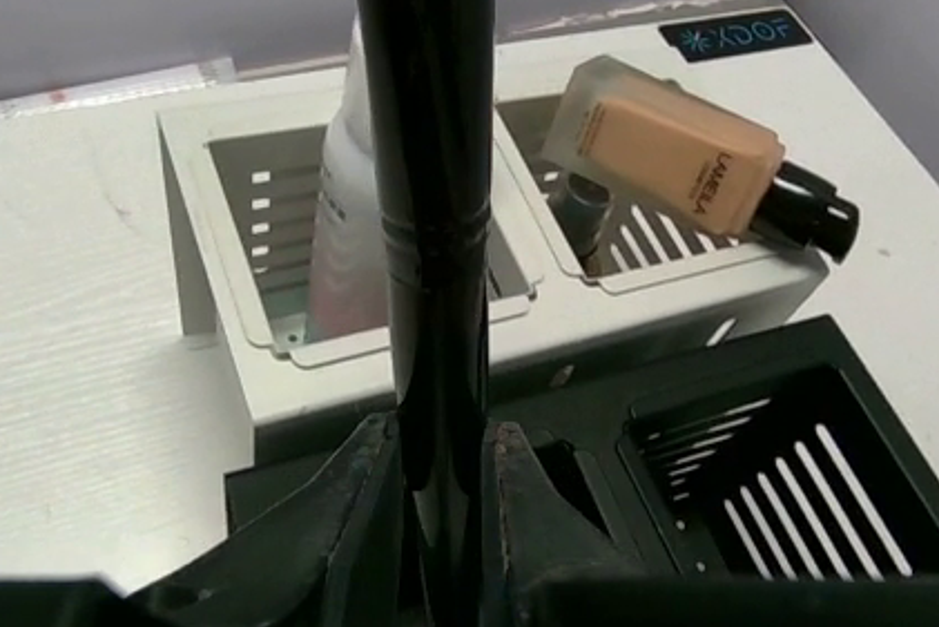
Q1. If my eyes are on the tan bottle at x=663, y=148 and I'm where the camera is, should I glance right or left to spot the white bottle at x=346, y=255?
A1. left

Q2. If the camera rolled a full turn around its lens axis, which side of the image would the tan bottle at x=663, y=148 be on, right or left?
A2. right

